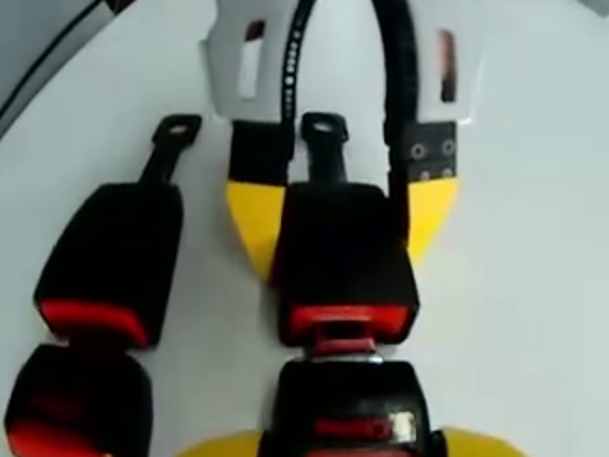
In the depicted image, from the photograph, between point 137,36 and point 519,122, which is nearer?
point 519,122

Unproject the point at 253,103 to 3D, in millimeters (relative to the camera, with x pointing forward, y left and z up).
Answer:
(124, 17, 40)

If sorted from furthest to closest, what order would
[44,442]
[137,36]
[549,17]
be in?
[549,17] > [137,36] > [44,442]

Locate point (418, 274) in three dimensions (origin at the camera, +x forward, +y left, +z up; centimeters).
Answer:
(17.5, -5.2, -2.1)

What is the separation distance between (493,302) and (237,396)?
12.2 centimetres

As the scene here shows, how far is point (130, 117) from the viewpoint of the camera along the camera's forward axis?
24.6 cm

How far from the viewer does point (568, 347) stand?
0.152 meters

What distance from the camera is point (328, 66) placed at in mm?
305

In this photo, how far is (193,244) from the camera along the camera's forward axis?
7.07 inches

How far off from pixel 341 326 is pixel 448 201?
6.4cm

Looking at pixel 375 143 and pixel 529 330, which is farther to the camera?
pixel 375 143

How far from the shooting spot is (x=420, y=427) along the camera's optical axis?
0.336ft

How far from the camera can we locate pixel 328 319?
131mm

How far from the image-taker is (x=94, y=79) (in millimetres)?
283

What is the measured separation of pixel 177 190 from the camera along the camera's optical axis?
170 mm

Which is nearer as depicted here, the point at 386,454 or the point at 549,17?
the point at 386,454

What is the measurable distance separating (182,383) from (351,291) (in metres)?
0.073

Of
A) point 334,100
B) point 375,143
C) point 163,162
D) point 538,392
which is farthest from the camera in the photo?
point 334,100

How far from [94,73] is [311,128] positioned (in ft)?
0.705

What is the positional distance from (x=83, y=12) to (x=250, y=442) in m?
0.461

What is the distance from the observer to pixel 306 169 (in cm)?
21.7

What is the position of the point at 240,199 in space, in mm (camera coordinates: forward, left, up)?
(137, 22, 10)

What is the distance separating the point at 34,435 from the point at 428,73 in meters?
0.175
